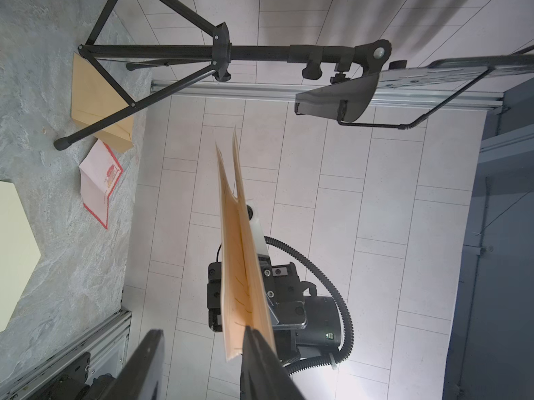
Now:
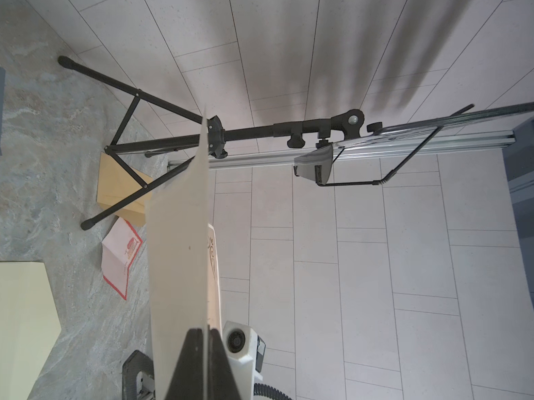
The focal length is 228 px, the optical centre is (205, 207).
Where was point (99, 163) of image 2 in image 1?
[71, 68]
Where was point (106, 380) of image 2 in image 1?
[88, 301]
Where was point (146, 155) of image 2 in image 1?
[128, 66]
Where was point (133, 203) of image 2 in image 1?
[114, 125]
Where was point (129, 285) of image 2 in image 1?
[110, 215]
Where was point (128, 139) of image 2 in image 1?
[106, 40]
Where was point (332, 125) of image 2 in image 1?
[354, 56]
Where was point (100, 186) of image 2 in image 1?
[74, 98]
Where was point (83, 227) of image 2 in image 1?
[57, 146]
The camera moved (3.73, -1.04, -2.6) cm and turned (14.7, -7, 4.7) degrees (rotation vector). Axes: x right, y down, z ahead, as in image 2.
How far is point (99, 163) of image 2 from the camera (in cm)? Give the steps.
Same point in image 1: (71, 68)
Lens distortion: small, but non-square pixels can throw off triangulation
Estimated depth ≈ 51.6 cm
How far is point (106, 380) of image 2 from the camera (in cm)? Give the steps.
Same point in image 1: (88, 301)
Lens distortion: small, but non-square pixels can throw off triangulation
Estimated depth ≈ 53.4 cm
